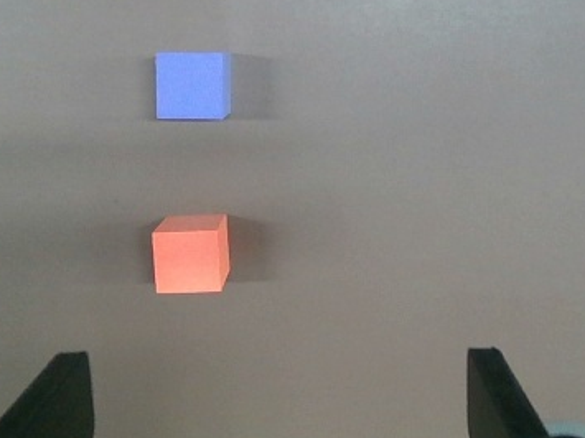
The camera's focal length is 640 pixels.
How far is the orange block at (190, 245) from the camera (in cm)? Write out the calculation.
Physical size ≈ 7.4 cm
Edge pixels: (190, 216), (190, 292)
Size in pixels = 292 - 216 = 76 px
Depth = focal length × physical size / size in pixels = 640 × 7.4 / 76 = 62.3 cm
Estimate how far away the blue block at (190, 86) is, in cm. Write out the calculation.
Physical size ≈ 6.7 cm
Edge pixels: (155, 86), (229, 86)
Size in pixels = 229 - 155 = 74 px
Depth = focal length × physical size / size in pixels = 640 × 6.7 / 74 = 57.9 cm
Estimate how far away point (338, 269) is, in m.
0.666
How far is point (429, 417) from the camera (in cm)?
68.9
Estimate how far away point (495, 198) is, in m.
0.653
